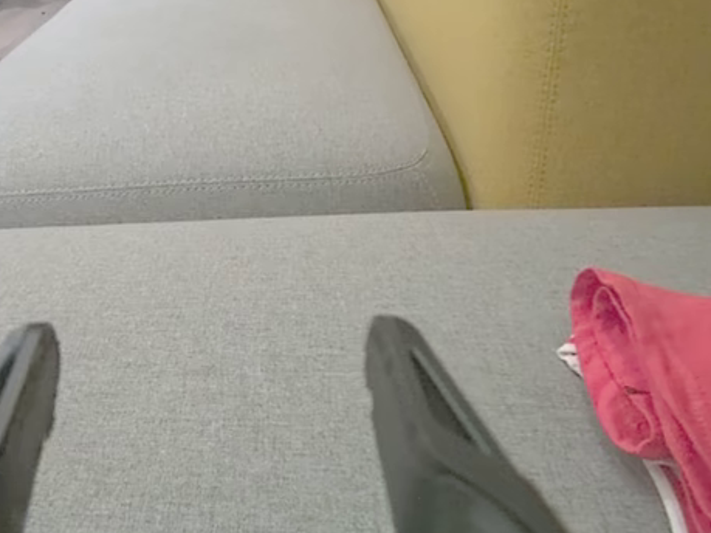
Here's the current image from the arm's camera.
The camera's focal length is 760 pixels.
> How much more remote from the camera is the spot at 199,140 than the spot at 674,412? Give it in mm. Tell me briefly.
With the spot at 674,412 set to zero depth, the spot at 199,140 sits at 396 millimeters.
> How much more remote from the camera is the spot at 34,135 than the spot at 44,267? Give it in mm. Tell me briefly.
With the spot at 44,267 set to zero depth, the spot at 34,135 sits at 262 millimeters.
> How much more remote from the camera is the spot at 597,185 than the spot at 178,239? Give it in mm. Tell me briefly.
With the spot at 178,239 set to zero depth, the spot at 597,185 sits at 148 millimeters.
> Tell me the distance from the viewpoint to the spot at 457,245. Give it in mm. Tell me briefly.
In this image, the depth of the spot at 457,245 is roughly 450 millimeters.
> Find the distance between the spot at 597,185 and the spot at 34,135. Give it in mm. Tell me briefly.
From the spot at 597,185 to the spot at 34,135 it is 488 millimeters.
> Give me the direct distance from the spot at 674,412 to the spot at 178,239. Give it in mm. Tell me briefly.
Measured point to point, the spot at 674,412 and the spot at 178,239 are 293 millimeters apart.
